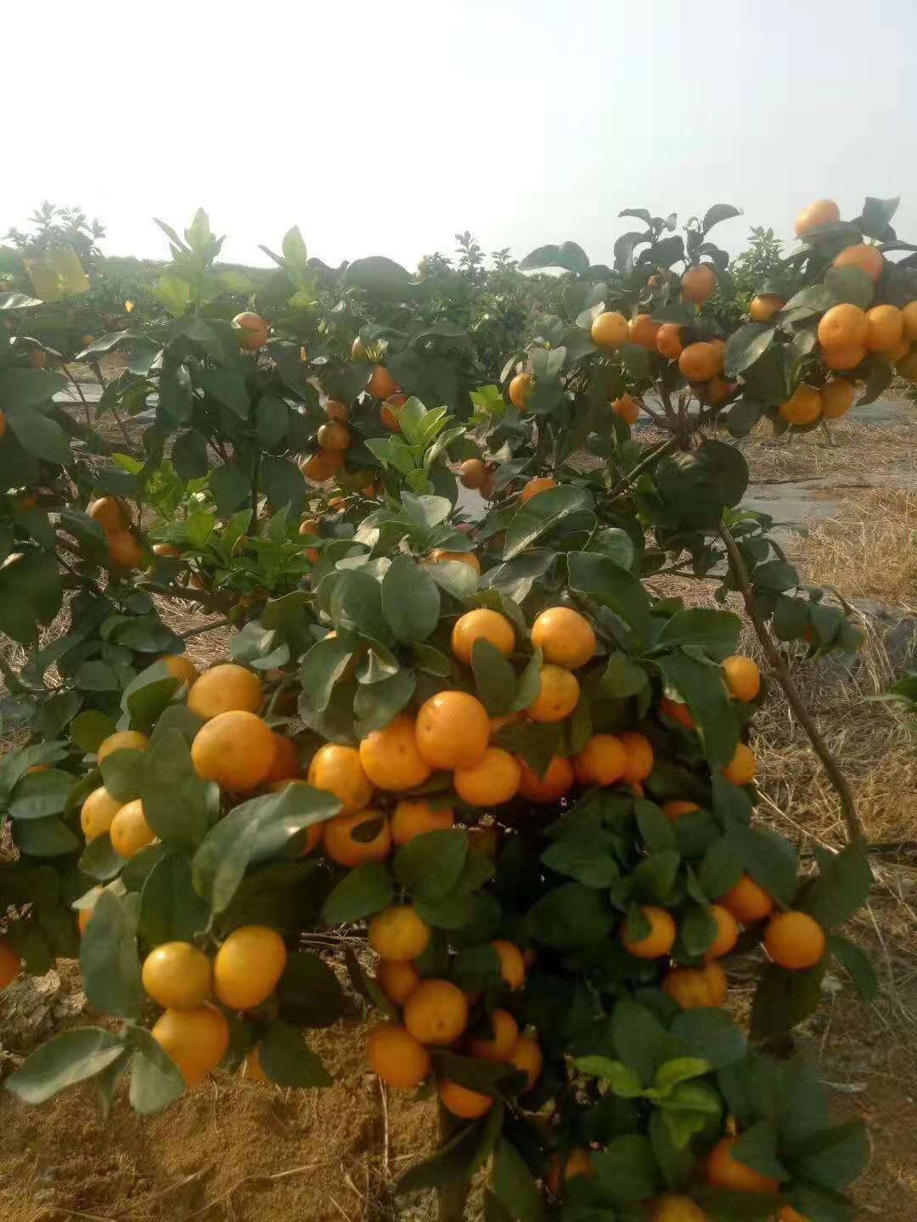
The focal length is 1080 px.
(1) The ripe orange located at 194,1040 and the point at 382,588: which one is nearer to the camera? Answer in a sentence.
Solution: The ripe orange located at 194,1040 is in front.
(2) does the point at 47,910 sit closer to the lens than the point at 107,988 does
Yes or no?
Solution: No
(3) I'd like the distance from the camera to the point at 24,776. Roughly is fine. Answer in a sentence.
Solution: It's about 0.94 m away.
